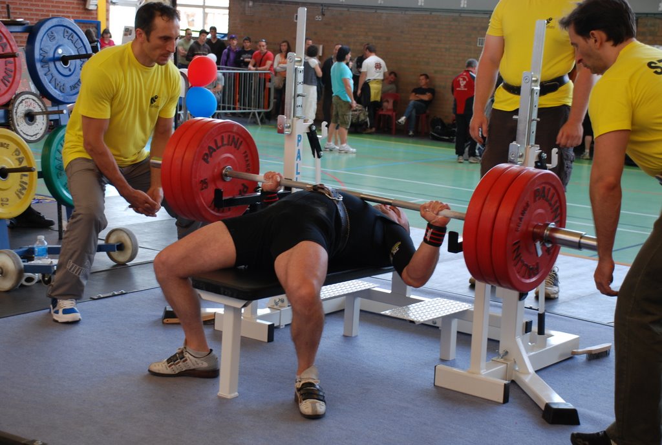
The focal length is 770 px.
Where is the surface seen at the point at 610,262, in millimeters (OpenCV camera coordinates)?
(791, 114, 2182)

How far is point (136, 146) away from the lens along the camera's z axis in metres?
3.78

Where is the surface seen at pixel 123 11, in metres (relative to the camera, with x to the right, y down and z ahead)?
(-5.17, -5.23, 19.16)

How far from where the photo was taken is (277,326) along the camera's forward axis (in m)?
3.59

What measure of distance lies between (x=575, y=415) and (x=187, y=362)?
1.42 metres

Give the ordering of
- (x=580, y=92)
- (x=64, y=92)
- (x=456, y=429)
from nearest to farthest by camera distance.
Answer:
(x=456, y=429)
(x=580, y=92)
(x=64, y=92)

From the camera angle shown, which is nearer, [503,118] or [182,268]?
[182,268]

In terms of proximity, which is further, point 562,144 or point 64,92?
point 64,92

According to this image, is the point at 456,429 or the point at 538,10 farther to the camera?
the point at 538,10

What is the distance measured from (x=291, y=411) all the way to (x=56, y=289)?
1.46 metres

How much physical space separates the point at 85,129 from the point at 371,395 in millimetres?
1770

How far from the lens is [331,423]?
260 cm

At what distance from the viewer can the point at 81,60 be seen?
184 inches

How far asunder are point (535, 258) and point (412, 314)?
0.70m

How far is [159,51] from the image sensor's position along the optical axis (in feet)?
11.6

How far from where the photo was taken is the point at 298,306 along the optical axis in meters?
2.63

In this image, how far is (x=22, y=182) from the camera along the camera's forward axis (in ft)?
13.9

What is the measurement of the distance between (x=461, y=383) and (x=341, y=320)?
3.20 ft

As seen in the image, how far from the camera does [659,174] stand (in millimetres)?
2285

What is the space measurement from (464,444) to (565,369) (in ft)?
3.06

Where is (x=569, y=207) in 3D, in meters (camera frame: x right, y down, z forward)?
(2.15, -0.14, 6.95)

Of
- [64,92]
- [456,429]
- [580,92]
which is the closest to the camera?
[456,429]

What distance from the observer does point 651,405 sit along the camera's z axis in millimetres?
2189
